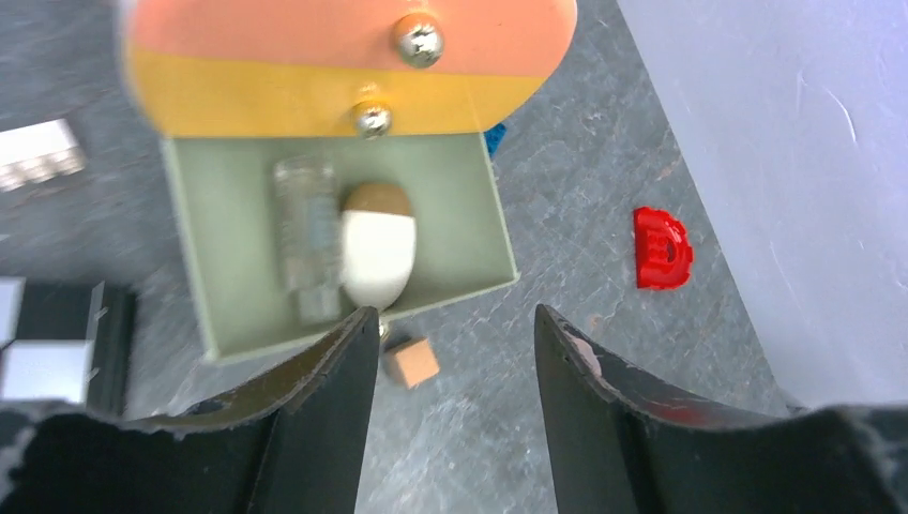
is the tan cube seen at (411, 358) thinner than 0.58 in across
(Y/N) N
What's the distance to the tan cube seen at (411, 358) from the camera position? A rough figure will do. about 36 cm
